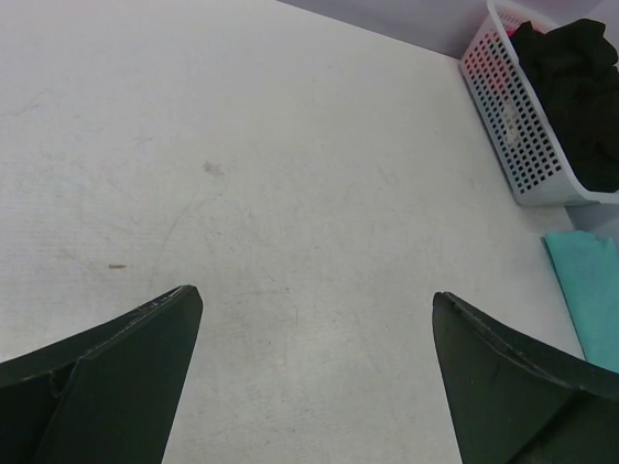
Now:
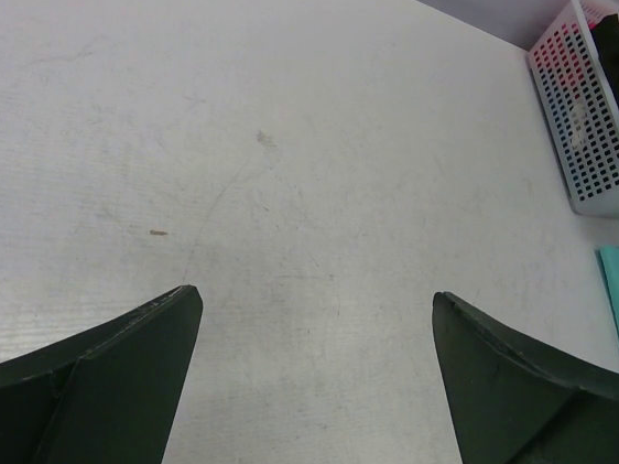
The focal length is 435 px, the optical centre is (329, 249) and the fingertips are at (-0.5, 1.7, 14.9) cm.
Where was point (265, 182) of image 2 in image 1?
[216, 208]
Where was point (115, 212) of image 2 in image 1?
[73, 251]
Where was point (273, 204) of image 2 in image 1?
[226, 228]
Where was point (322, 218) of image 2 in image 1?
[273, 236]
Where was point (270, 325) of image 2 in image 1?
[232, 341]
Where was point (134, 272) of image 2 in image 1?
[97, 305]
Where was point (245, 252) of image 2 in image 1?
[202, 276]
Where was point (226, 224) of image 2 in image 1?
[181, 251]
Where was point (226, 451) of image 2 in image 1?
[199, 462]
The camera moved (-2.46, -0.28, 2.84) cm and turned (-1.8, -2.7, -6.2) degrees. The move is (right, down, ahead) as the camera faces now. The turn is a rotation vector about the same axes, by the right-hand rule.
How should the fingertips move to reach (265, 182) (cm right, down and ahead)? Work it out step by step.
In image 1: (216, 208)
Lens distortion: small
Without the rotation = (216, 208) rotated by (1.8, 2.7, 6.2) degrees = (243, 184)
Disparity in x = 243 - 265 = -22 px
Pixels from centre = 243 - 329 = -86 px
Depth = (focal length * move right - pixels from centre * move ahead) / disparity = (435 * (-2.46) - (-86) * 2.84) / (-22) = (-1070.1 - (-244.24)) / (-22) = -825.86 / (-22) = 37.5 cm
Right of the camera = (x - centre x) * depth / focal length = (265 - 329) * 37.5 / 435 = -5.5 cm
Down from the camera = (y - centre y) * depth / focal length = (182 - 249) * 37.5 / 435 = -5.8 cm
From the fingertips = (right, down, depth) - fingertips = (-5.5, -5.8, 37.5) - (-0.5, 1.7, 14.9) = (-5.0, -7.5, 22.6) cm
If I closed now, would that point be between the fingertips? no
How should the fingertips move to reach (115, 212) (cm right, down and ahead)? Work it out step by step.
In image 1: (73, 251)
Lens distortion: small
Without the rotation = (73, 251) rotated by (1.8, 2.7, 6.2) degrees = (101, 212)
Disparity in x = 101 - 115 = -14 px
Pixels from centre = 101 - 329 = -228 px
Depth = (focal length * move right - pixels from centre * move ahead) / disparity = (435 * (-2.46) - (-228) * 2.84) / (-14) = (-1070.1 - (-647.52)) / (-14) = -422.58 / (-14) = 30.2 cm
Right of the camera ≈ -15.0 cm
Down from the camera ≈ -2.6 cm
From the fingertips = (right, down, depth) - fingertips = (-15.0, -2.6, 30.2) - (-0.5, 1.7, 14.9) = (-14.5, -4.3, 15.3) cm
If I closed now, would that point be between the fingertips? no
